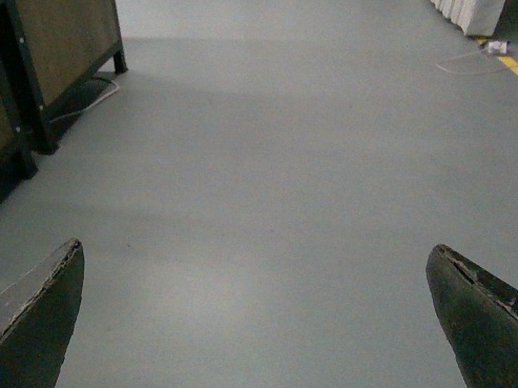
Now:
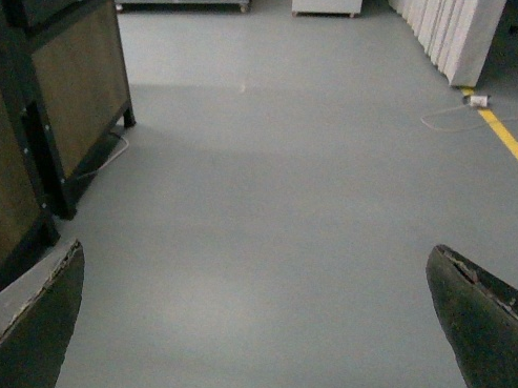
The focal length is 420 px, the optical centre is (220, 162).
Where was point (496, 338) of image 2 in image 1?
on the gripper
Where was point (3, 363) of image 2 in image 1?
on the gripper
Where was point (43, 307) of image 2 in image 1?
on the gripper
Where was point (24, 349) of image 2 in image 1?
on the gripper
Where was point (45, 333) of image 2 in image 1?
on the gripper
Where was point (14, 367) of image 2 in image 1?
on the gripper
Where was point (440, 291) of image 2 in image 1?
on the gripper
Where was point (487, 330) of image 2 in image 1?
on the gripper
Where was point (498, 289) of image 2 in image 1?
on the gripper
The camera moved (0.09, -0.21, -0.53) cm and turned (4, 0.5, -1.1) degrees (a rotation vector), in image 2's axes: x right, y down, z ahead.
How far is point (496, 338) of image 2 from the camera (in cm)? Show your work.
In image 1: it moves with the camera, so can't triangulate
Depth by eye ≈ 7.8 cm
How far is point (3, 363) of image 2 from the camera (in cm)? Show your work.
In image 1: it moves with the camera, so can't triangulate
Depth by eye ≈ 6.9 cm
